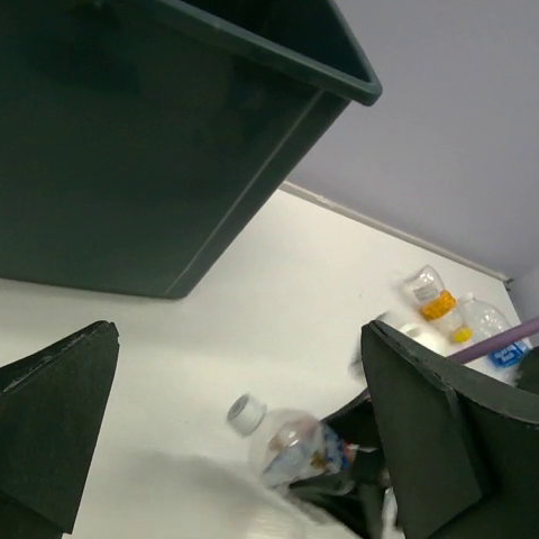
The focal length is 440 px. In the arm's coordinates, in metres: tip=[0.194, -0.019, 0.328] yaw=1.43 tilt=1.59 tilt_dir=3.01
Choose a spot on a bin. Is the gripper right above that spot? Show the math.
Bin: pixel (112, 137)
Going straight down, the gripper lands at: (78, 514)
Offset right in the image ≈ -0.064 m (measured in the arm's xy plane; from this camera angle, the point appears right of the landing spot)
Offset up in the image ≈ 0.192 m
Image right, in the arm's axes = (cos(yaw), sin(yaw)) = (cos(1.43), sin(1.43)) = (0.140, 0.990)
Image up, in the arm's axes = (-sin(yaw), cos(yaw)) = (-0.990, 0.140)
Move = offset right × image right + offset up × image up = -0.064 × (0.140, 0.990) + 0.192 × (-0.990, 0.140) = (-0.199, -0.036) m
Target = tip + move = (0.194, -0.019) + (-0.199, -0.036) = (-0.005, -0.055) m
Distance to move = √((-0.199)² + (-0.036)²) = 0.202 m
Lined up (within 0.02 m)? 0.202 ≥ 0.02, so no
